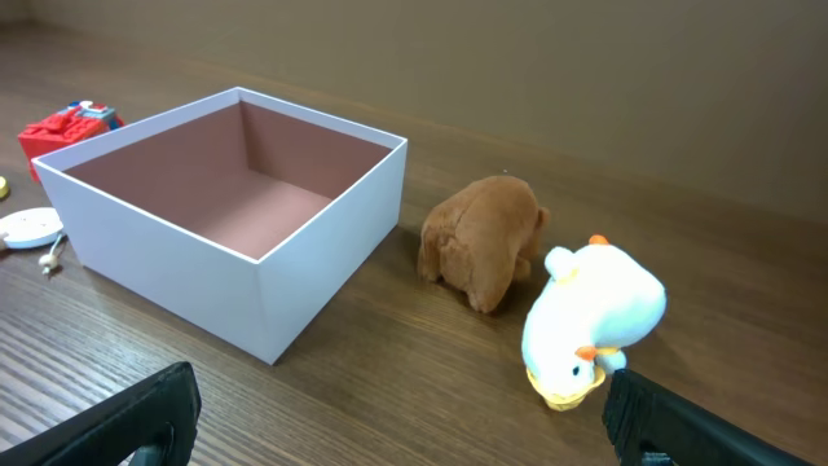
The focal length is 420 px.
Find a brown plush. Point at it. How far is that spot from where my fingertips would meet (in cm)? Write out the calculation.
Where the fingertips would meet: at (409, 385), depth ≈ 9.5 cm
Brown plush: at (487, 221), depth ≈ 31.1 cm
Ahead = object depth - fingertip depth = 31.1 - 9.5 = 21.6 cm
Right of the fingertips ≈ 5.7 cm
Down from the fingertips ≈ -4.2 cm
Straight-line distance = √(ahead² + right² + down²) = √(21.6² + 5.7² + (-4.2)²) = 22.7 cm
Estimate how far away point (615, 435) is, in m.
0.092
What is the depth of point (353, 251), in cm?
34.0
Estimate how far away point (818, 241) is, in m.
0.493
